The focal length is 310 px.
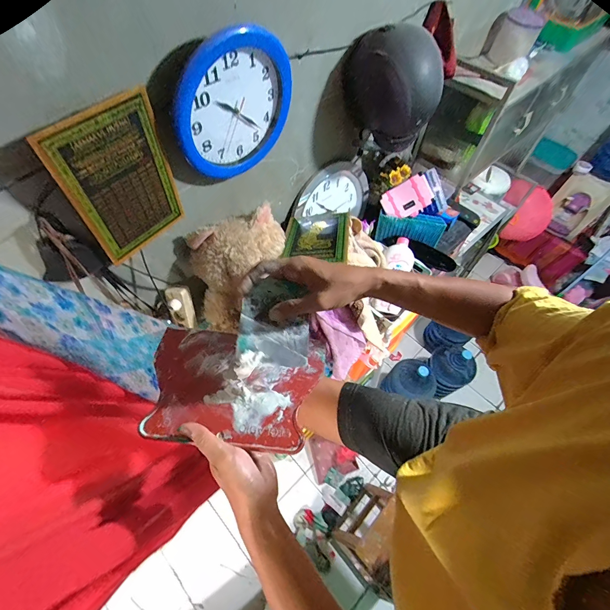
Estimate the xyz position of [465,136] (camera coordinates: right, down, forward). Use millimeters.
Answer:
(707, -739, 1380)

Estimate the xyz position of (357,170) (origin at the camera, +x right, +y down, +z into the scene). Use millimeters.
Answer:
(191, -492, 1145)

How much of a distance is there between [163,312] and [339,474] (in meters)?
1.57

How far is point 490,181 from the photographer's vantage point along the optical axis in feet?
6.78

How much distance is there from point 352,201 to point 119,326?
96.3 centimetres

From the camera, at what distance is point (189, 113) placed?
0.58 m

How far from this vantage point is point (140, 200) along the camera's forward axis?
645 mm

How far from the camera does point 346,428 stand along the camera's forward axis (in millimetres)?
540

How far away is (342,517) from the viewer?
5.958 feet

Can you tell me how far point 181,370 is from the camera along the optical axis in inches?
15.10

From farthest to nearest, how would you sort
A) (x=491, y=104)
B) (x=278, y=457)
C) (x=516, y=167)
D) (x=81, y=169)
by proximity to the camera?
(x=516, y=167), (x=278, y=457), (x=491, y=104), (x=81, y=169)

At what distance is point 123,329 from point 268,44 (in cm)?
59.9

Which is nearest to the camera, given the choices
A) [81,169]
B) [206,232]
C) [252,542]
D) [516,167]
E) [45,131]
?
[252,542]

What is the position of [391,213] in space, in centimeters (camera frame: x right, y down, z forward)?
(32.7, -34.6, 118.4)

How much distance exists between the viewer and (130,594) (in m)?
1.58

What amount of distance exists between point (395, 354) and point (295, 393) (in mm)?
2109

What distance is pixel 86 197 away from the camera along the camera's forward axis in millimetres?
545

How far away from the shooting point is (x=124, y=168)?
57.2 cm

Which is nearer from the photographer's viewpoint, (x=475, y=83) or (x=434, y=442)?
(x=434, y=442)

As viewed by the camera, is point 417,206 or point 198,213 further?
point 417,206

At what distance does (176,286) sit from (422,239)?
90.9cm

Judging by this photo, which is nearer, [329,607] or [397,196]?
[329,607]

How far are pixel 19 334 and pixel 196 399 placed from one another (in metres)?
0.27
